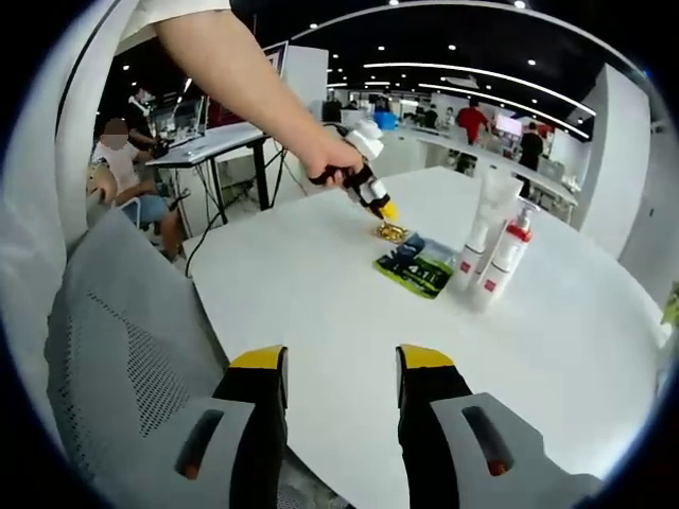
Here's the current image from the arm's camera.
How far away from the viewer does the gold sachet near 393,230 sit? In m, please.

0.443 m

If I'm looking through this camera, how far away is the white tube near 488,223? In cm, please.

25.1 cm

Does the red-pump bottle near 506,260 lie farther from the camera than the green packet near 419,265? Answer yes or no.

no

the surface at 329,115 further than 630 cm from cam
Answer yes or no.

no

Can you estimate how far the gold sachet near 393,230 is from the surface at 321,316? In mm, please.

247 mm

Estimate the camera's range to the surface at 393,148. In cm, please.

256.8 cm

